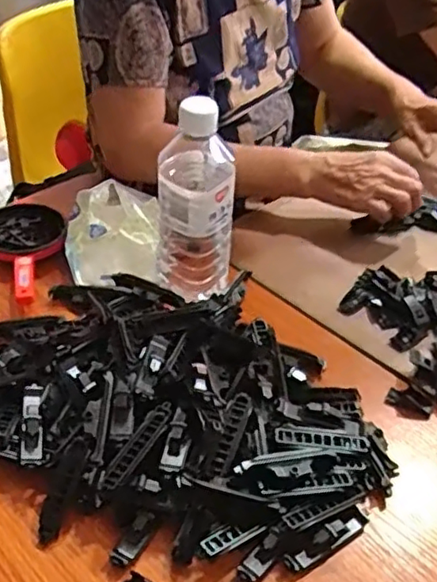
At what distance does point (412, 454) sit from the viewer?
53.2 centimetres

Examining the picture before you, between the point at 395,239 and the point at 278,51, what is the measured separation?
32.2cm

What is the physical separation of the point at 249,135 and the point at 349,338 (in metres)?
0.371

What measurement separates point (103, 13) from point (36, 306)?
338 millimetres

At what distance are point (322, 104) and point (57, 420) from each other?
1251 millimetres

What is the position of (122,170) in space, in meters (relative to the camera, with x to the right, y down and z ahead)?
(-0.125, -0.155, 0.831)

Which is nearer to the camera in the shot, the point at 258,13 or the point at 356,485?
the point at 356,485

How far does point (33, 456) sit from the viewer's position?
1.572 ft

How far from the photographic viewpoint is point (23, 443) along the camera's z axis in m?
0.484

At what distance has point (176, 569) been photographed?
0.437m

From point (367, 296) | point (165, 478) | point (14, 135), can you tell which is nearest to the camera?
point (165, 478)

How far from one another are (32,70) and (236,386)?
2.517 ft

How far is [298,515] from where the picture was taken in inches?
17.80

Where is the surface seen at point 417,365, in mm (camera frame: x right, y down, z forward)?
(189, 71, 603)

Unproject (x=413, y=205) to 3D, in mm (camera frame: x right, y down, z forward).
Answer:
(223, -96, 743)

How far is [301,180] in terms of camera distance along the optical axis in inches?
29.40

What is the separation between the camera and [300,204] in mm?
854

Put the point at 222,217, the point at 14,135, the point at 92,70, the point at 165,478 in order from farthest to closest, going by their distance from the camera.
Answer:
the point at 14,135, the point at 92,70, the point at 222,217, the point at 165,478

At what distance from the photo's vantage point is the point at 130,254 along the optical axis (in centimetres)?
66.7

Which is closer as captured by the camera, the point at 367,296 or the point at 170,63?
the point at 367,296

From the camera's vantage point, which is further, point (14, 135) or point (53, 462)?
point (14, 135)

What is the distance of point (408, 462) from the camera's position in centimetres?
52.6

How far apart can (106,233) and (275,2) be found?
40.2 cm
